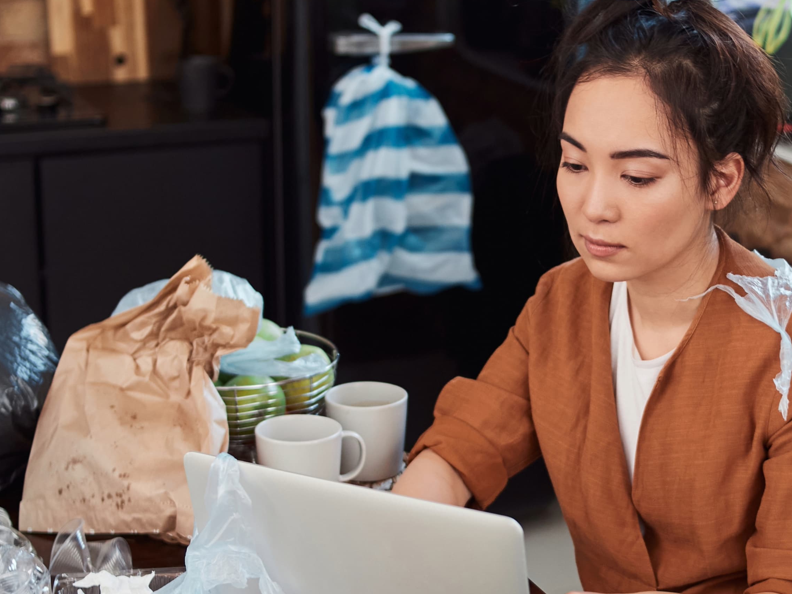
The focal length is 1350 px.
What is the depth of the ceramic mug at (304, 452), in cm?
136.0
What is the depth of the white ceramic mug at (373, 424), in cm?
147.3
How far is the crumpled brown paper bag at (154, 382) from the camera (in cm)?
140.5
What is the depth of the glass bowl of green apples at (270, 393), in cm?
150.5
